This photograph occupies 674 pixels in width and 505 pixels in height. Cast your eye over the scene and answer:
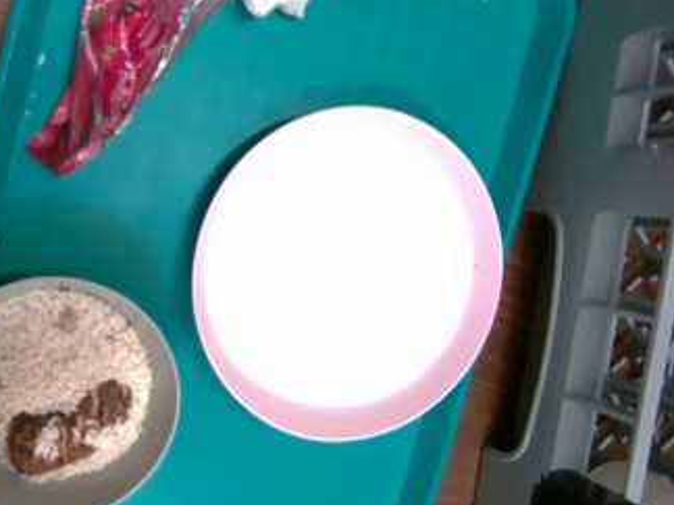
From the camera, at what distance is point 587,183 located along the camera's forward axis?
1.385 ft

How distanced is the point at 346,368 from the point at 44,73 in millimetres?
234

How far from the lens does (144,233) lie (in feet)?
1.145

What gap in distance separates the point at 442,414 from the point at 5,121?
0.994ft

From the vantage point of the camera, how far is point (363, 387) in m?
0.410

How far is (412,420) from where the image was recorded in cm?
41.3

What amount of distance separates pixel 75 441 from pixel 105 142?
0.493ft

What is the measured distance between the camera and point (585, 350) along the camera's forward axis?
407 millimetres

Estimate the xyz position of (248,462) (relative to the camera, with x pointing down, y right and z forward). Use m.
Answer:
(0.122, -0.052, 0.389)

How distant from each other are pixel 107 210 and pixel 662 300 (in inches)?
11.21

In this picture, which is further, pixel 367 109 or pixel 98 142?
pixel 367 109

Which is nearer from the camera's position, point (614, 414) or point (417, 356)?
point (614, 414)

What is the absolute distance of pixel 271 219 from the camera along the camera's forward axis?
372 mm

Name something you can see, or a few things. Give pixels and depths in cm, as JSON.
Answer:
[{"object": "red wrapper", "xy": [119, 36], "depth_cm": 31.6}, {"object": "cream bowl", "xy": [48, 397], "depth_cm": 31.6}, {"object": "teal tray", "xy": [489, 7], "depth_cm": 42.2}, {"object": "pink plate", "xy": [346, 271], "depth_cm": 39.7}]

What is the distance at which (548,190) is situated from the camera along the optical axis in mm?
443

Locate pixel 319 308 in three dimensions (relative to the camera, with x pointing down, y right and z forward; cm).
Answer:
(3.2, -1.1, 39.2)

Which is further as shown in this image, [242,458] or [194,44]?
[242,458]

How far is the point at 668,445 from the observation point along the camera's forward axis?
0.511m
